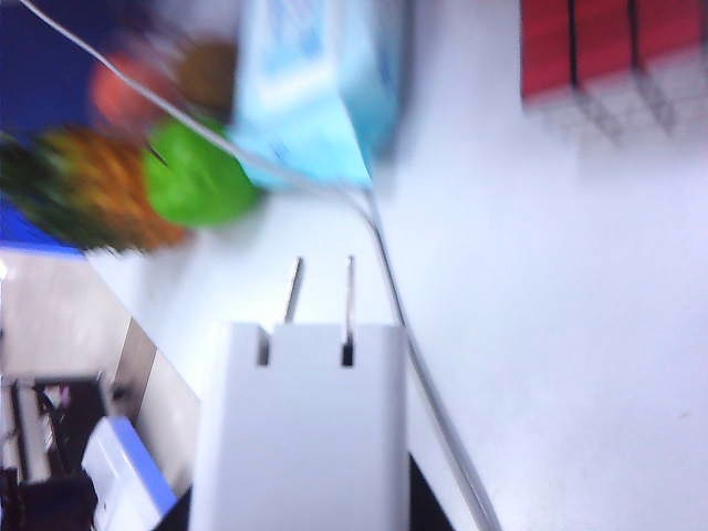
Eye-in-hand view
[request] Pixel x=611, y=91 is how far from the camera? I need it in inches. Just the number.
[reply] 6.4
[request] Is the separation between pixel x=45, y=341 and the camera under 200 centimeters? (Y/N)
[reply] N
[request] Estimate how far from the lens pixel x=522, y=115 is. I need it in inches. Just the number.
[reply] 9.4
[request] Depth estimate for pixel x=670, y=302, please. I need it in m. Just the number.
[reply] 0.186
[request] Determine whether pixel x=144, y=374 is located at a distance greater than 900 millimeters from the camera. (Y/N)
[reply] Y
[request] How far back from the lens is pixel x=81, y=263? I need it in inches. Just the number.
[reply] 101.1
